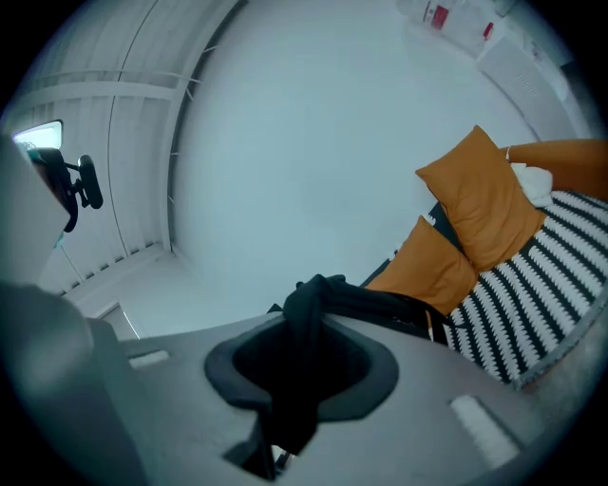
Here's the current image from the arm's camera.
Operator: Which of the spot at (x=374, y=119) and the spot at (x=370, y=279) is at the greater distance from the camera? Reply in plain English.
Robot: Seen from the camera, of the spot at (x=374, y=119) and the spot at (x=370, y=279) the further one is the spot at (x=370, y=279).
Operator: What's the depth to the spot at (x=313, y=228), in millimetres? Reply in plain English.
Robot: The estimated depth of the spot at (x=313, y=228) from the camera is 870 millimeters.
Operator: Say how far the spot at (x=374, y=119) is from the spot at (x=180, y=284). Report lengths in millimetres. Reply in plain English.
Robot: Between the spot at (x=374, y=119) and the spot at (x=180, y=284), the distance is 2507 millimeters.
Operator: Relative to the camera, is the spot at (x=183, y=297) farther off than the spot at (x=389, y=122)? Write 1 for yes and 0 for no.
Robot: 1
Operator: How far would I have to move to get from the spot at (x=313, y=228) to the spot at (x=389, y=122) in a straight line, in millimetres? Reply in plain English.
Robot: distance from the spot at (x=313, y=228) to the spot at (x=389, y=122) is roughly 706 millimeters
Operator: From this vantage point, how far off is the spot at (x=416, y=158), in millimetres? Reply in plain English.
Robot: The distance from the camera to the spot at (x=416, y=158) is 530 millimeters.
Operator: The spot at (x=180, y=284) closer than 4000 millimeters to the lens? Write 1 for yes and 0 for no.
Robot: 1
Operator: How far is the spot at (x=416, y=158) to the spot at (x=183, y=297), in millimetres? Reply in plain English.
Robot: Between the spot at (x=416, y=158) and the spot at (x=183, y=297), the distance is 2533 millimeters.
